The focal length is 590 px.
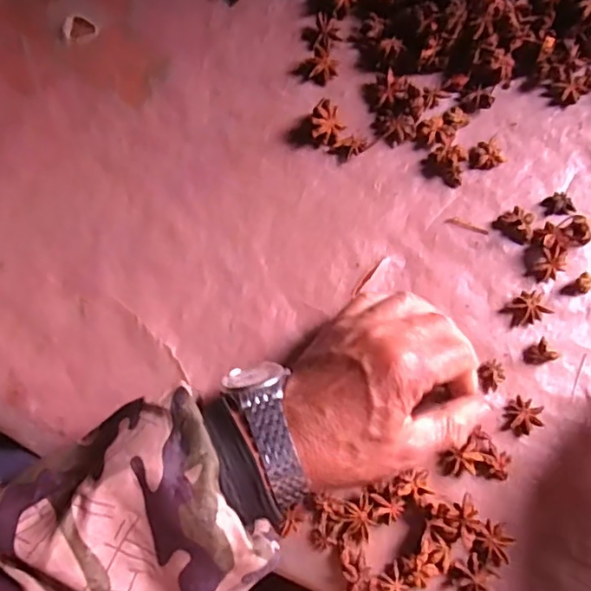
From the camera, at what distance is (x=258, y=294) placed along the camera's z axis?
0.40 metres

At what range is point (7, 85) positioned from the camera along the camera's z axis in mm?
449

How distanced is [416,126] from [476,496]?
260 mm

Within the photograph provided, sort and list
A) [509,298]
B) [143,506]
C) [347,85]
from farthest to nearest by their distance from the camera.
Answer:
[347,85] > [509,298] > [143,506]

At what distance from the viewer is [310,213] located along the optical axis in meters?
0.42

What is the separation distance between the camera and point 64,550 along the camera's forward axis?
0.895 ft

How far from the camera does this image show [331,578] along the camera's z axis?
1.176ft

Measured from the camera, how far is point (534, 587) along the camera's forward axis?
14.18 inches

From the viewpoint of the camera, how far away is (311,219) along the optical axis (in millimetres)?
420

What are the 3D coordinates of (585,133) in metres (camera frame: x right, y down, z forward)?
(0.217, -0.122, 0.444)

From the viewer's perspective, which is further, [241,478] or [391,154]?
[391,154]

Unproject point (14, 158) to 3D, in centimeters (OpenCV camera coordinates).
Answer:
(-20.6, -10.0, 43.3)

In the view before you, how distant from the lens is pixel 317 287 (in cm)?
40.6

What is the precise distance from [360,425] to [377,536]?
101 millimetres

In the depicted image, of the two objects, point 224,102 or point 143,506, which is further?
point 224,102

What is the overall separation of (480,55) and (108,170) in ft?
0.93

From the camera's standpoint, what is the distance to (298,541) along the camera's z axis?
0.36 m

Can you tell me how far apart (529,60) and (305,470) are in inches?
13.76

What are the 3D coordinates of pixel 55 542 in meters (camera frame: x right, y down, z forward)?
(-0.111, 0.113, 0.273)

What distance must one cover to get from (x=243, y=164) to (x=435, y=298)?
16.7cm

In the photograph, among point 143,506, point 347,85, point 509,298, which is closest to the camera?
point 143,506

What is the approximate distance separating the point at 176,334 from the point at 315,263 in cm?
10.7
